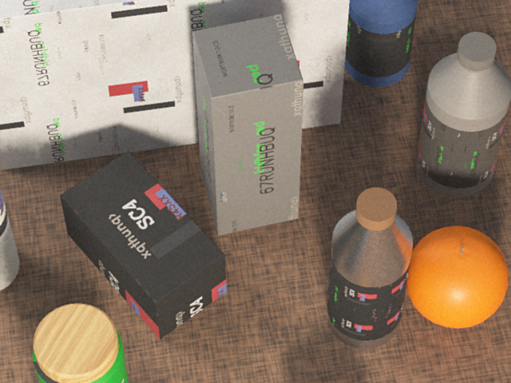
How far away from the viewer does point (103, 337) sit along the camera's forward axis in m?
1.16

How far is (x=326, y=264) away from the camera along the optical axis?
1.34 m

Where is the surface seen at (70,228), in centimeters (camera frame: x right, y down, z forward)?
(-15.7, 3.2, 133.8)

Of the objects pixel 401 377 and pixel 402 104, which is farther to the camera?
pixel 402 104

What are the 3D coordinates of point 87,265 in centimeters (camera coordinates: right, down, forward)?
(-14.4, 6.3, 134.2)

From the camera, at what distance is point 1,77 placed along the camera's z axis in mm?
1283

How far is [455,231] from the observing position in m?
1.27

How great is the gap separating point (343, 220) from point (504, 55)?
33.6cm

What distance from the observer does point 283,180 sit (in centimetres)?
130.8

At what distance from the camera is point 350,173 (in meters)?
1.39

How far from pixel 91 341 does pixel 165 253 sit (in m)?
0.14

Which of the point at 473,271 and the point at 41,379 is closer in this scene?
the point at 41,379

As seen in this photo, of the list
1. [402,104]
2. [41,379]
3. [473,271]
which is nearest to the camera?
[41,379]

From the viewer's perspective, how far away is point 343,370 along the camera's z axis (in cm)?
128.9

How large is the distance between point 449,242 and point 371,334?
98mm

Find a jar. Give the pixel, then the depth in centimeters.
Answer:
[78, 347], 115.7 centimeters

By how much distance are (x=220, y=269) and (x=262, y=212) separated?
8.0 cm

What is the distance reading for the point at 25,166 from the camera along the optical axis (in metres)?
1.40
